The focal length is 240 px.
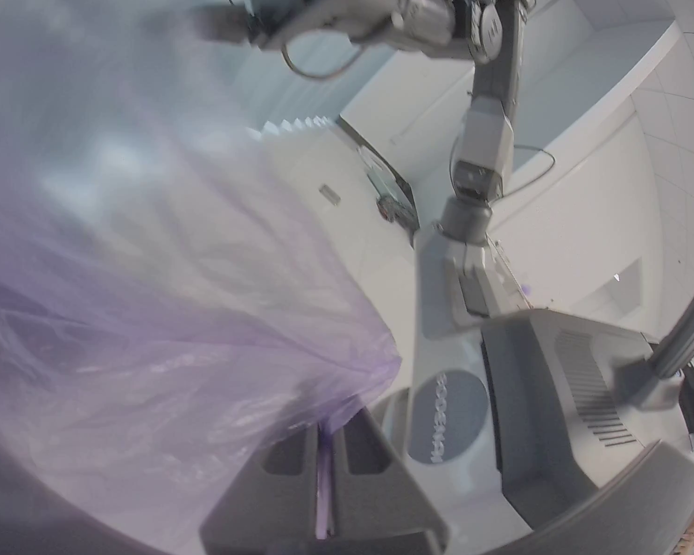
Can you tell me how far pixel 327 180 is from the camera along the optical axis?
1223mm

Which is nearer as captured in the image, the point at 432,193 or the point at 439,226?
the point at 439,226

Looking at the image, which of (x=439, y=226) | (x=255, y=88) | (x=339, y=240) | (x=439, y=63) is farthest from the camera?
(x=439, y=63)

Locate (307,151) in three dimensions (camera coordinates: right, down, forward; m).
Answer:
(-0.213, -0.700, 1.233)

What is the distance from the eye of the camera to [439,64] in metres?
1.598

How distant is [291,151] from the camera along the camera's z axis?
1094 mm

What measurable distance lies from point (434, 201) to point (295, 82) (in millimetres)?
1388

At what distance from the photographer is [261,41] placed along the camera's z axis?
108 millimetres

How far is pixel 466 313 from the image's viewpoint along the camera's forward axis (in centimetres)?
26.9

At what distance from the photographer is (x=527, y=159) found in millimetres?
1116

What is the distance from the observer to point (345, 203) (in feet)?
3.985

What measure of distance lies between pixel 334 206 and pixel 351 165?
75.6 cm

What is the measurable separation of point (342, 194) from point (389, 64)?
4.920ft

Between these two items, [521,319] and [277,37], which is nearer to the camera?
[277,37]

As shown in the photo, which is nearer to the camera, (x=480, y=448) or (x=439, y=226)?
(x=480, y=448)

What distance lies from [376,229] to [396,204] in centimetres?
37.5

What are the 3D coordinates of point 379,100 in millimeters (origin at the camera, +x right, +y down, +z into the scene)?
(335, -1594, 1872)

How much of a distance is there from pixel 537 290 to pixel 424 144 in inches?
74.86

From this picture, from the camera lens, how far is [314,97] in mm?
1124

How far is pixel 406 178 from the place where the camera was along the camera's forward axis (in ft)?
7.707

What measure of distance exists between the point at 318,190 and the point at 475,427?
109.2cm

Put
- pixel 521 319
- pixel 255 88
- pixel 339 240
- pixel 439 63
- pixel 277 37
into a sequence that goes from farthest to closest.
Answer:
pixel 439 63 → pixel 339 240 → pixel 255 88 → pixel 521 319 → pixel 277 37

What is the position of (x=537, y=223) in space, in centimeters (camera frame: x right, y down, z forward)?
(188.3, -47.8, 201.9)
